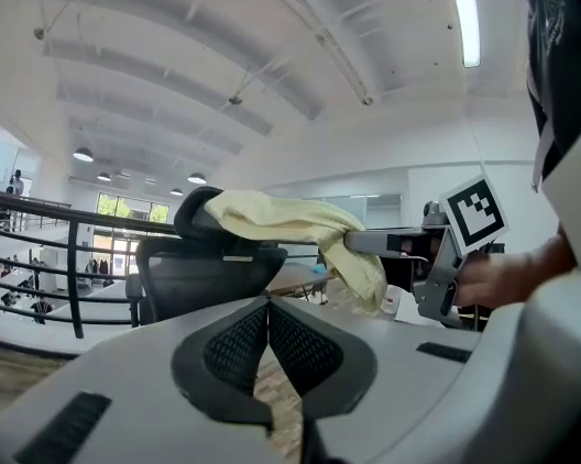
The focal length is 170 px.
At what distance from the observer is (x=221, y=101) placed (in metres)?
2.668

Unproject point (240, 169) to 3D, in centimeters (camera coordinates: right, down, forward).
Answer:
(-146.1, -184.0, 452.9)

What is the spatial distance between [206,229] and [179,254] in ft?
0.324

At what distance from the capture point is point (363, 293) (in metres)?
0.209

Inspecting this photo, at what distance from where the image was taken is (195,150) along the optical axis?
13.778 ft

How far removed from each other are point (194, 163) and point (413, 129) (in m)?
6.025

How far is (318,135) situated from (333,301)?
3.289 metres

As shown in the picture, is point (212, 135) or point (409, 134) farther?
point (212, 135)

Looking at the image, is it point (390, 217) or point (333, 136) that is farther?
point (390, 217)

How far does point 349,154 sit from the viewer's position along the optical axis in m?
2.688

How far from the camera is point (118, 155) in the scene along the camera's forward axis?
322.5cm

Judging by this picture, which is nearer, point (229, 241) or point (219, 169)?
point (229, 241)

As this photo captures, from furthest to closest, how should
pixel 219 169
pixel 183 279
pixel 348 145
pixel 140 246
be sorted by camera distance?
pixel 219 169
pixel 348 145
pixel 183 279
pixel 140 246

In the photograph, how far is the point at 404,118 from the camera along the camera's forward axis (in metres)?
2.071

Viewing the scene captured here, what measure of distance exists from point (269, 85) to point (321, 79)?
887mm

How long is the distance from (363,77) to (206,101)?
2989 millimetres

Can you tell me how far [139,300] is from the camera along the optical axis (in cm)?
59.1

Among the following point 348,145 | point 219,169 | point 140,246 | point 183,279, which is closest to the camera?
point 140,246

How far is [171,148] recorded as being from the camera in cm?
393.1

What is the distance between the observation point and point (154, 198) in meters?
4.961

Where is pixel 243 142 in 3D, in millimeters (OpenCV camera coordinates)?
(-1310, -2595, 4237)

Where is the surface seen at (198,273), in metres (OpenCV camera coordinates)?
(-0.258, 0.124, 0.428)

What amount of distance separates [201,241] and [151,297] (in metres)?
0.265
